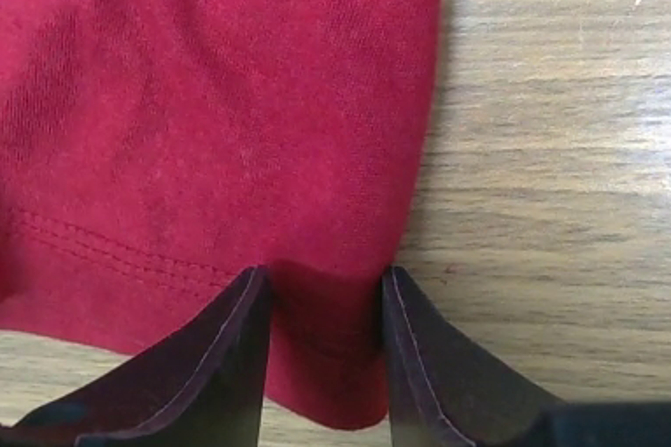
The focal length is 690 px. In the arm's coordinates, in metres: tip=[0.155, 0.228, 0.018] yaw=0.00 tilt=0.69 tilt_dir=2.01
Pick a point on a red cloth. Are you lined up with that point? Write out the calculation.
Red cloth: pixel (111, 14)
Spot straight below the gripper: (323, 285)
Offset right in the image ≈ -0.045 m
Offset up in the image ≈ 0.057 m
Image right, in the arm's axes = (cos(yaw), sin(yaw)) = (cos(0.00), sin(0.00)) = (1.000, 0.000)
Image up, in the arm's axes = (-sin(yaw), cos(yaw)) = (0.000, 1.000)
Move = offset right × image right + offset up × image up = -0.045 × (1.000, 0.000) + 0.057 × (0.000, 1.000) = (-0.045, 0.057) m
New position = tip + move = (0.155, 0.228) + (-0.045, 0.057) = (0.110, 0.285) m
Length of the move = √((-0.045)² + 0.057²) = 0.073 m
Lined up (within 0.02 m)? 0.073 ≥ 0.02, so no
